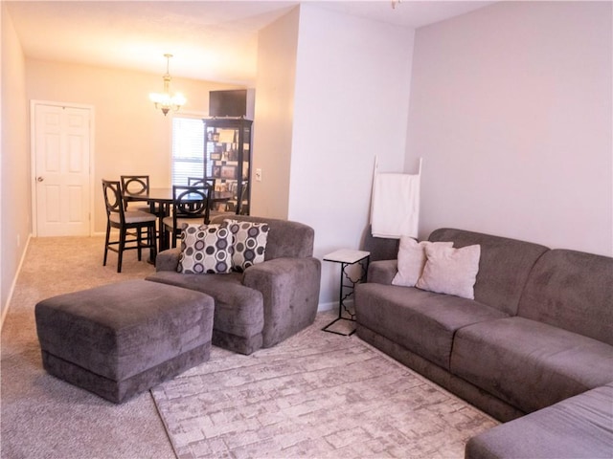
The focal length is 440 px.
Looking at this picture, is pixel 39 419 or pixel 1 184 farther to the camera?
pixel 1 184

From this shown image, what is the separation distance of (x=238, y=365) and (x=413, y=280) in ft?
4.50

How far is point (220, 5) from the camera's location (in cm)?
356

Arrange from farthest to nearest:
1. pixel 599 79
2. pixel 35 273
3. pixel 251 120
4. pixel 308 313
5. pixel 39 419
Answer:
pixel 251 120 → pixel 35 273 → pixel 308 313 → pixel 599 79 → pixel 39 419

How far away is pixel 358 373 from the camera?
2809 mm

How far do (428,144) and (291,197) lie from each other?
133cm

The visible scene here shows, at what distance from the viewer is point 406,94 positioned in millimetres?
4133

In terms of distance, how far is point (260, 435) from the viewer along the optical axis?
2113 millimetres

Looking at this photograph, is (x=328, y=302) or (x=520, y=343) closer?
(x=520, y=343)

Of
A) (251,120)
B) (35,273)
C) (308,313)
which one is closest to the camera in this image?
(308,313)

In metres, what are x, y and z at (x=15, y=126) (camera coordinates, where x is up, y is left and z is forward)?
(1.08, 3.05, 4.64)

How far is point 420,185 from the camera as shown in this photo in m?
3.98

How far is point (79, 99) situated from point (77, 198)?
144 centimetres

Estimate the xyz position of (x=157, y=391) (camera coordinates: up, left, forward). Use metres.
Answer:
(-0.90, 0.83, 2.45)

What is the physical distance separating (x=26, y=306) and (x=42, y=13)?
2.64 meters

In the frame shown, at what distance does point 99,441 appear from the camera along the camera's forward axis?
79.4 inches

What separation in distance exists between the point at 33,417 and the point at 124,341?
0.56m

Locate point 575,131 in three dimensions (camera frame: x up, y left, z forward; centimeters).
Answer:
(62, -171, 280)

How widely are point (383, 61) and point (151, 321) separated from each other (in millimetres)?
2981

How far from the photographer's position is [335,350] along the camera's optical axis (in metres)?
3.14

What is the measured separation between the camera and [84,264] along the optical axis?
16.8ft

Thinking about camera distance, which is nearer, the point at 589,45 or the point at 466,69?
the point at 589,45

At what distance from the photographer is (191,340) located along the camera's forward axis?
265 centimetres
